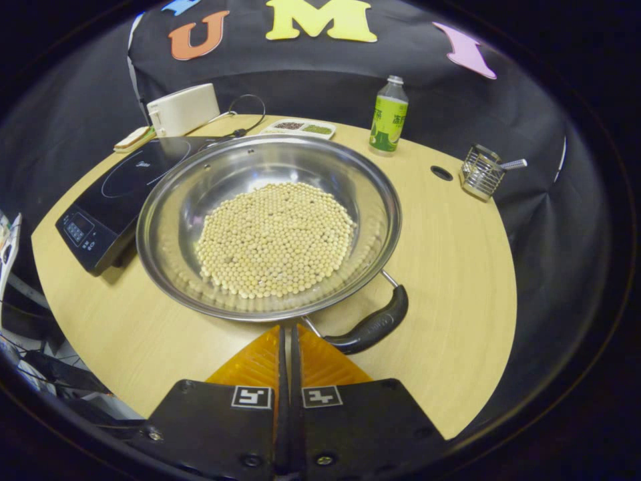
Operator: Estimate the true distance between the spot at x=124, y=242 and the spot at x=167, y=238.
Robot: 3.3 inches
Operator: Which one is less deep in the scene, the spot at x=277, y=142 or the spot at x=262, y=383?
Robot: The spot at x=262, y=383
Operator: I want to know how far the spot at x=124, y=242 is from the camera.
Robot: 7.7 inches
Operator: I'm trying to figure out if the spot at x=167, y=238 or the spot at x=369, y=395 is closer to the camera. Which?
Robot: The spot at x=369, y=395
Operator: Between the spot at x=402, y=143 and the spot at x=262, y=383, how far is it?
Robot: 23.6 inches
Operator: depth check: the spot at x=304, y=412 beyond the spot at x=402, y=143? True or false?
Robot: False
